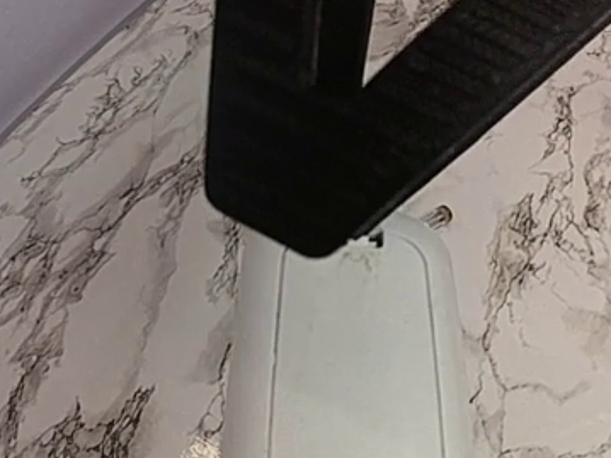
depth check: the spot at pixel (x=41, y=370) vs the remote at (x=359, y=409), which is farther
[A] the remote at (x=359, y=409)
[B] the spot at pixel (x=41, y=370)

[B]

Compute the depth of the spot at pixel (x=123, y=416) in camera coordinates.
[A] 0.040 m
[B] 0.083 m
[C] 0.171 m
[D] 0.354 m

[D]

What's nearer the camera in this picture, the spot at pixel (x=492, y=223) or the spot at pixel (x=538, y=104)?
[A] the spot at pixel (x=492, y=223)
[B] the spot at pixel (x=538, y=104)

[A]

Has the spot at pixel (x=92, y=443) got more than 0.2 m of space between it and the camera?
[A] No
[B] Yes

[B]

Guess how far the spot at pixel (x=266, y=111) is from the lens.
[A] 0.054 m
[B] 0.109 m

[A]

I'd like the distance from the camera to the spot at pixel (x=542, y=387).
[A] 0.673 m
[B] 0.326 m
[C] 0.158 m

[B]

